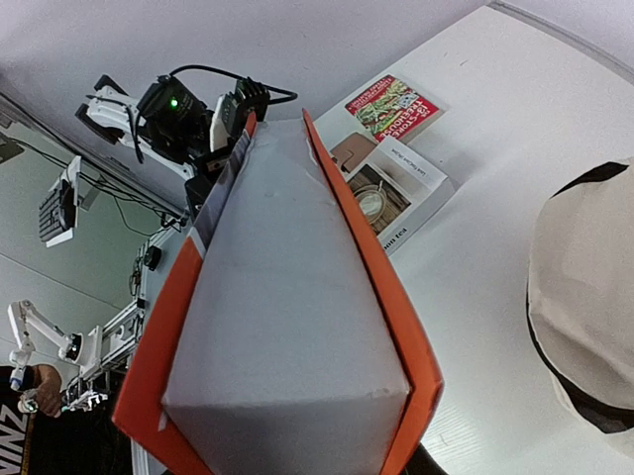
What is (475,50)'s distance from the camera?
587mm

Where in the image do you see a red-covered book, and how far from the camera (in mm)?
(391,108), 634 mm

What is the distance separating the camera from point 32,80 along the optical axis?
21.14 inches

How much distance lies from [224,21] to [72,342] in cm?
102.4

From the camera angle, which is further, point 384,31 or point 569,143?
point 384,31

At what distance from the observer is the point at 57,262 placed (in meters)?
1.452

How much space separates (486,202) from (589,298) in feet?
0.708

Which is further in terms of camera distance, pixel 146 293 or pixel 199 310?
pixel 146 293

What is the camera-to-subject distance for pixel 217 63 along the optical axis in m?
0.660

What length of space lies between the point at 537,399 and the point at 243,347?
1.298 feet

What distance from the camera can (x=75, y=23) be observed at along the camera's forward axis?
0.491m

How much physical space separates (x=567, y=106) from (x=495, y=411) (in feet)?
1.544

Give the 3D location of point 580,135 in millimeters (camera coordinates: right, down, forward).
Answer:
(406, -156, 386)

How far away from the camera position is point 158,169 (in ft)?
2.675

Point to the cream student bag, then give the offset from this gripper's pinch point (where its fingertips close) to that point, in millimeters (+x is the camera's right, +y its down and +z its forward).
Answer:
(584, 328), offset (278, 40, 168)

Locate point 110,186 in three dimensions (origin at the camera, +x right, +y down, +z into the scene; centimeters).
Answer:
(-54.1, -14.1, 81.2)

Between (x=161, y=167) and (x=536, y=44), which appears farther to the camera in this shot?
(x=161, y=167)

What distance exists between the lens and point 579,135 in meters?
0.388

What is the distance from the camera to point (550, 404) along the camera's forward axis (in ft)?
0.943
